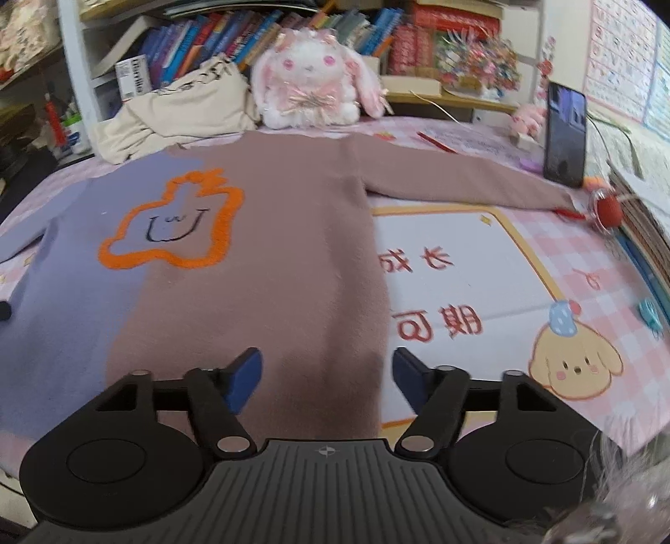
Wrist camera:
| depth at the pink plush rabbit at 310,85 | 41.3cm |
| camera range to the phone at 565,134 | 32.3cm |
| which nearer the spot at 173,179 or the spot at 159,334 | the spot at 159,334 |
